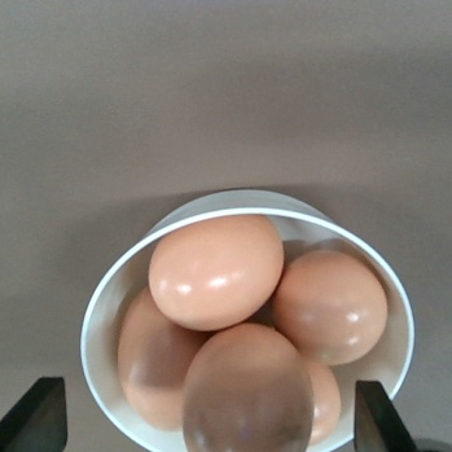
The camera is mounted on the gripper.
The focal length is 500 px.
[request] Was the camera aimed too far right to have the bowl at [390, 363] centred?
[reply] no
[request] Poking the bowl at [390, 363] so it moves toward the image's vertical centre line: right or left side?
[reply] right
